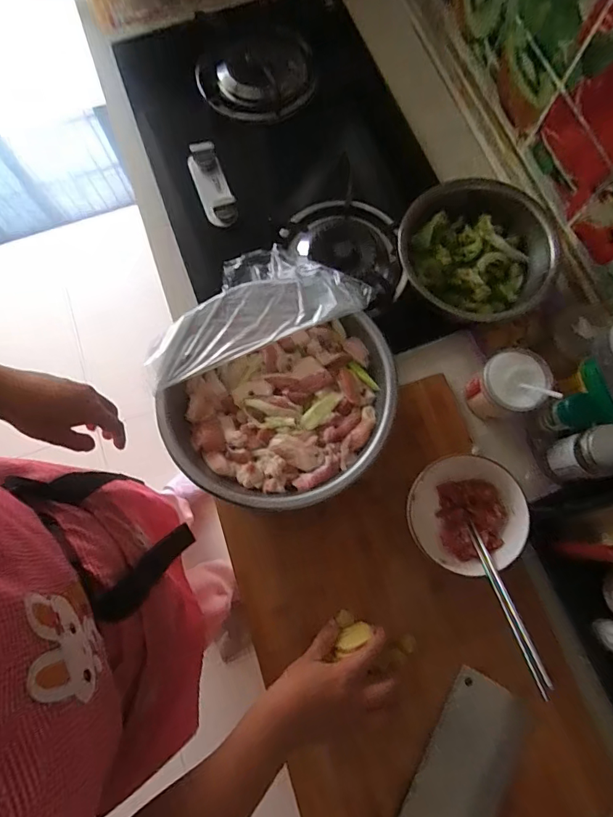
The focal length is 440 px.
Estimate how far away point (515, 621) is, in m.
0.477
